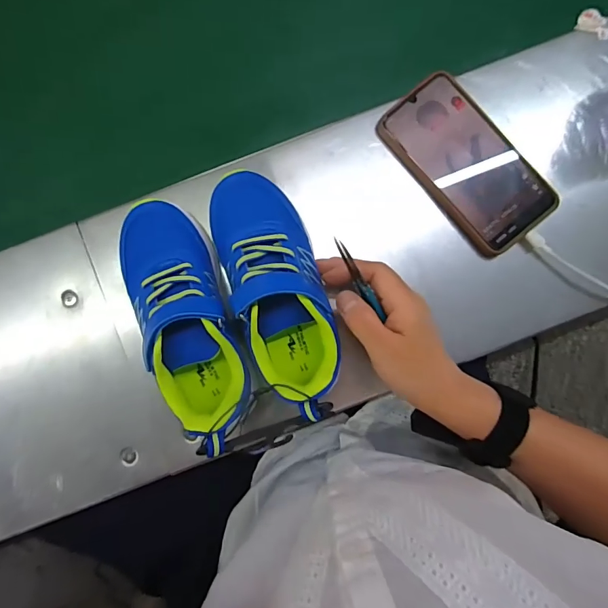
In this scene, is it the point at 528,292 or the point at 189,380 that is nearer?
the point at 189,380

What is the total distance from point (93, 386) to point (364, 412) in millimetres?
263

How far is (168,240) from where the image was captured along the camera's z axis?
0.326 metres

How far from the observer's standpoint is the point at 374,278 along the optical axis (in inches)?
12.52

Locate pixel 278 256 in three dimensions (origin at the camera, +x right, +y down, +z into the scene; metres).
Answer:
(-0.020, -0.036, 0.317)

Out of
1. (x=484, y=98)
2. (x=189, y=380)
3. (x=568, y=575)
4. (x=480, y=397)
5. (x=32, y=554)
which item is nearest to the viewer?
(x=568, y=575)

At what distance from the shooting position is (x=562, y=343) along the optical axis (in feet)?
3.542

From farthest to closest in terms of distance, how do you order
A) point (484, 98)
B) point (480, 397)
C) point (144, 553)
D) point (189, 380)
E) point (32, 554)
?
1. point (32, 554)
2. point (144, 553)
3. point (484, 98)
4. point (189, 380)
5. point (480, 397)

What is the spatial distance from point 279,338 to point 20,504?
0.279 meters

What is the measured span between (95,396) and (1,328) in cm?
10.3

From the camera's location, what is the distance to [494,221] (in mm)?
372

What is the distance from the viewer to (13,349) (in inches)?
14.30

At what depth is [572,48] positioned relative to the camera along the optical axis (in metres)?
0.393

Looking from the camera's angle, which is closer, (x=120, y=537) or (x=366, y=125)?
(x=366, y=125)

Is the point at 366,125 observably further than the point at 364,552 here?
Yes

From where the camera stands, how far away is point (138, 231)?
0.327m

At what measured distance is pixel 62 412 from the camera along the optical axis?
0.370 m

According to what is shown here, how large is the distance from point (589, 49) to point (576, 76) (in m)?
0.030

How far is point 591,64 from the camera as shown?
0.391 m

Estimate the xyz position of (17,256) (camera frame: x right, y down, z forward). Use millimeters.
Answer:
(-255, -43, 360)

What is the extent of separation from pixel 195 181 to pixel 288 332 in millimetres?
164

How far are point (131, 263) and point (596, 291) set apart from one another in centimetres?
39.3

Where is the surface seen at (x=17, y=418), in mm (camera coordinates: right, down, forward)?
(-258, 103, 368)
